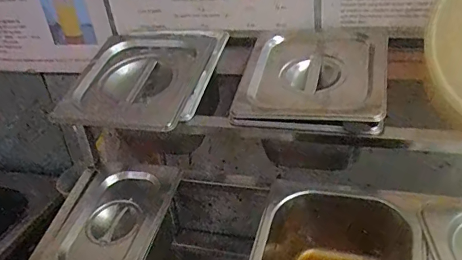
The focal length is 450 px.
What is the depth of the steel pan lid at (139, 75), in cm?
57.4
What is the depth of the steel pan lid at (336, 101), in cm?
52.2
